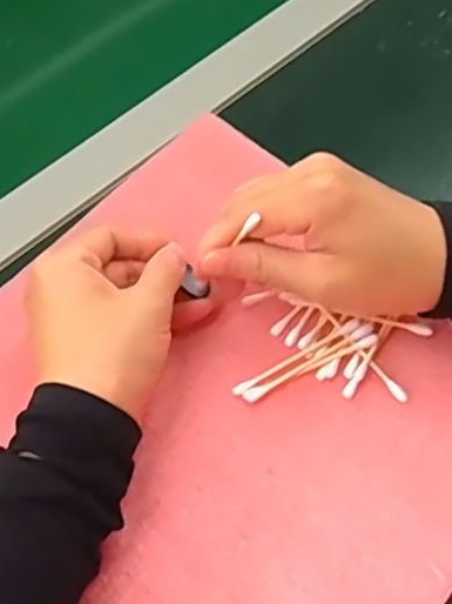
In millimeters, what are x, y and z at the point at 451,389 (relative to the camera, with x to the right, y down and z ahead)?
(106, 41, 340)

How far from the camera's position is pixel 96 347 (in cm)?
27.8

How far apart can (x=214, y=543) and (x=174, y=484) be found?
0.03 metres

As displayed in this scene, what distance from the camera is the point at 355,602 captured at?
11.59 inches

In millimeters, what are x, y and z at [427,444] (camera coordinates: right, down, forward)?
(91, 65, 326)

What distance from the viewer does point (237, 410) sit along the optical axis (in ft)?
1.10

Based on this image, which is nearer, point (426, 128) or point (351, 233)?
point (351, 233)

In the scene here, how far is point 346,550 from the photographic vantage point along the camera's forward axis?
304mm

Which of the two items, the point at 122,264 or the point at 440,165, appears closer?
the point at 122,264

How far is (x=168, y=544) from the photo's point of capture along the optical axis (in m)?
0.31

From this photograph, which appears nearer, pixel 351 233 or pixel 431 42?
pixel 351 233

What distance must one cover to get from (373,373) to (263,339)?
5.6 centimetres

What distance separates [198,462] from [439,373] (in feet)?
0.41

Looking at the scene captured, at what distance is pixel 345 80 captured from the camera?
45.7 centimetres

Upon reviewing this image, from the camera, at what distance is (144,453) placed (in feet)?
1.08

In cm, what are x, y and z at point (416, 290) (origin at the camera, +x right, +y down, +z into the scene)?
(8.1, -0.5, 30.4)

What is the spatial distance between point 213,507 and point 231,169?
19.0 centimetres

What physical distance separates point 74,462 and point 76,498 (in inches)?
0.53

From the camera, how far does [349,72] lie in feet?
1.50

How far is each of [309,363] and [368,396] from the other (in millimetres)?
31

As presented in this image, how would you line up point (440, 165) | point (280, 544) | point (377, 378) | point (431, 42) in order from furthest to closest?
1. point (431, 42)
2. point (440, 165)
3. point (377, 378)
4. point (280, 544)

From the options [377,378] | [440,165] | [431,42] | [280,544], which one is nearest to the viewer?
[280,544]

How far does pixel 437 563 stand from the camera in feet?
0.99
